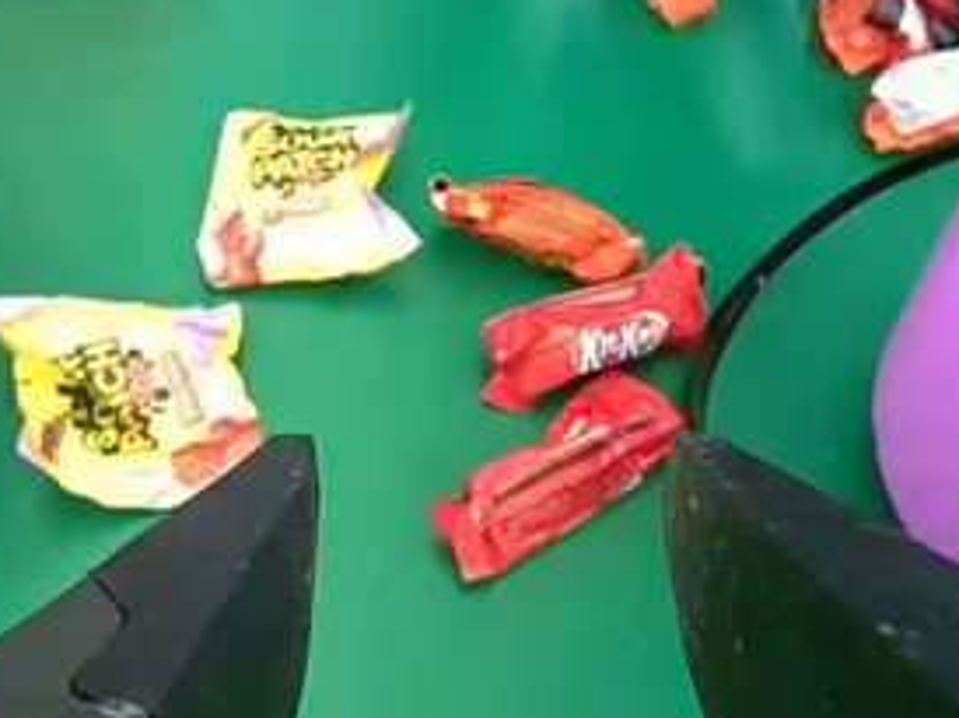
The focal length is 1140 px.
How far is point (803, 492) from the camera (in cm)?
8.8
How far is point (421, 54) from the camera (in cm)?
46.3
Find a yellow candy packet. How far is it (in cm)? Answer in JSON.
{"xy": [295, 225], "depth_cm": 37.9}
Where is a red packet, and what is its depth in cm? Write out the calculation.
Location: (523, 215)
Endpoints: (431, 182), (640, 262)
Apparent size = √((640 − 431)² + (262 − 182)²) = 224 px
True size ≈ 7.6 cm
Depth = focal length × true size / apparent size = 1140 × 7.6 / 224 = 38.7 cm
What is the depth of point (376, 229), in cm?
37.4
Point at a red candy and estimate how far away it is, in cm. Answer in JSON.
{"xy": [575, 334], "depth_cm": 35.3}
